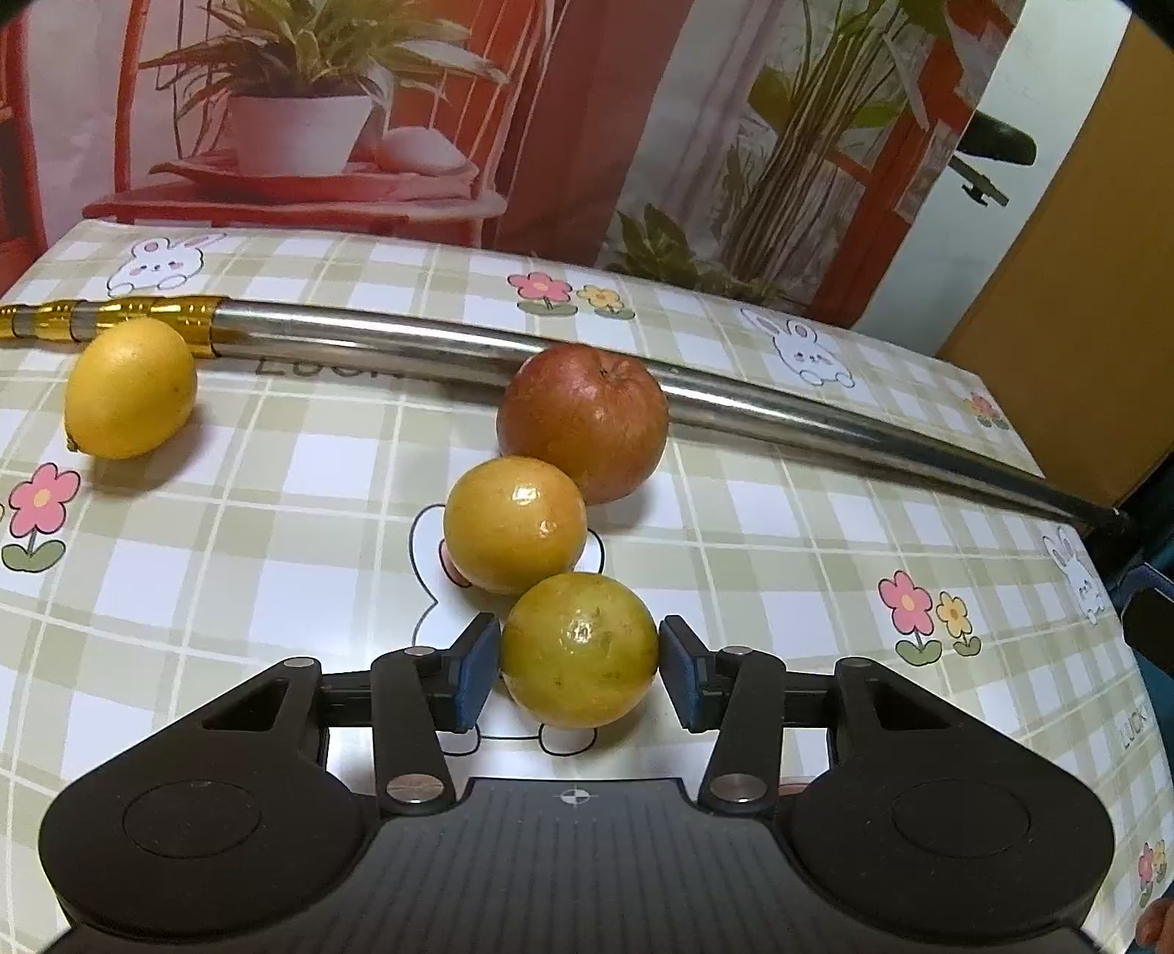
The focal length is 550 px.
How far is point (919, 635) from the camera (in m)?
0.223
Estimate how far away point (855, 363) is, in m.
0.381
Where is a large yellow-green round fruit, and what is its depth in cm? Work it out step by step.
Pixel: (580, 637)
Opposite edges: (579, 572), (579, 728)
Span in pixels = 728 − 572 = 156 px
Real span ≈ 4.0 cm
Depth = focal length × real span ÷ span in pixels = 550 × 4.0 ÷ 156 = 14.1 cm
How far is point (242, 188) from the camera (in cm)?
38.1
